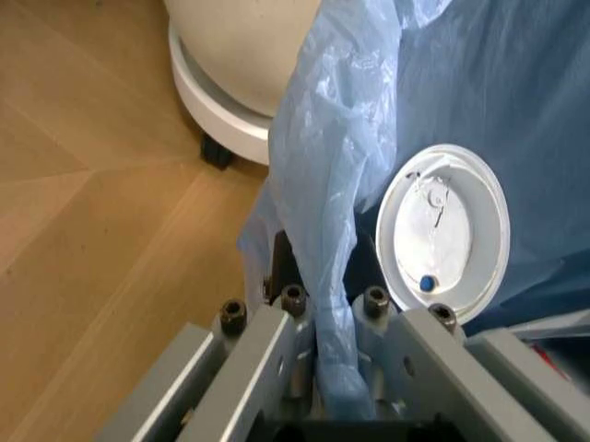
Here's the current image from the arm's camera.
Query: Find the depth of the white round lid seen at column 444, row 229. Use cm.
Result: 20.2 centimeters
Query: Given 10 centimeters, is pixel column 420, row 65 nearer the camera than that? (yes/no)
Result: no
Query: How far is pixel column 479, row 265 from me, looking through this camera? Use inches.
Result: 7.8 inches
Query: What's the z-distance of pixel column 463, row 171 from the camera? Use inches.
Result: 7.6 inches
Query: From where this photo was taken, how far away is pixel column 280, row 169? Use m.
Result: 0.114 meters
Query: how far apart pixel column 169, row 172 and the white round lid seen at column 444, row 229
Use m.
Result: 0.448 meters
